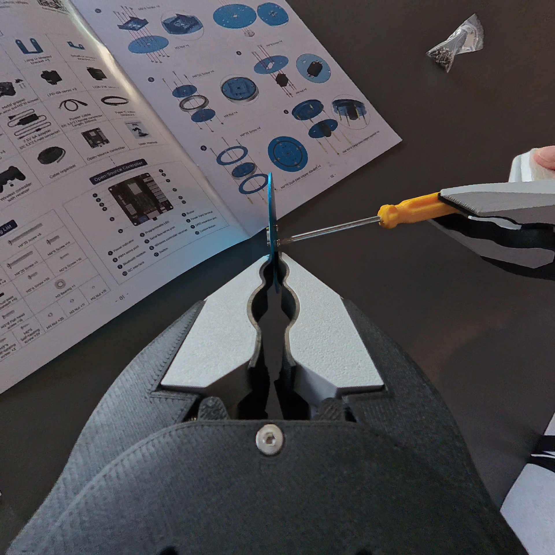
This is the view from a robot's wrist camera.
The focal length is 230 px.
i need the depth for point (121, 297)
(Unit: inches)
6.2 in

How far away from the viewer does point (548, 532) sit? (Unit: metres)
0.165 m

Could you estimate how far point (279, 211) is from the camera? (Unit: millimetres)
208 mm

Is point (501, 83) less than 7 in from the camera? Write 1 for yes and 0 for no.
0

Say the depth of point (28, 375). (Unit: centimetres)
14.4 cm

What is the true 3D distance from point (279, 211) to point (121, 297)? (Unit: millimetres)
139 mm

